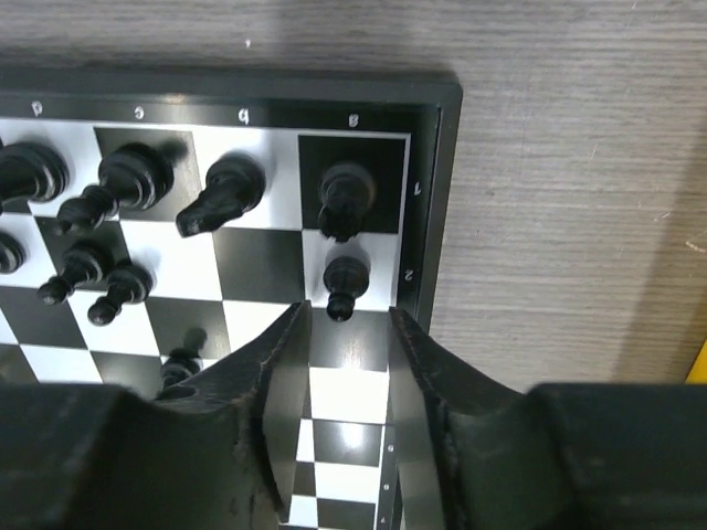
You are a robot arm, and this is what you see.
[INFO] sensor-to-point (340, 182) distance (mm): 123
[INFO] point (340, 182) / point (381, 334) distance (mm): 66
[INFO] estimated depth of point (85, 88) (mm): 124
[INFO] shallower of point (66, 108) and point (381, 334): point (66, 108)
[INFO] viewer distance to point (178, 278) (mm): 157
[INFO] depth at point (367, 177) (mm): 126
